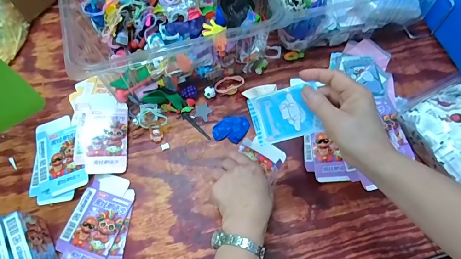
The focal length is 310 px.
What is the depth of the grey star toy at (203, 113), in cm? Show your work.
Edge pixels: (196, 105), (207, 121)
Physical size ≈ 3.7 cm
Size in pixels = √((207 - 196)² + (121 - 105)²) = 19 px
Distance = focal length × physical size / size in pixels = 310 × 3.7 / 19 = 60.4 cm
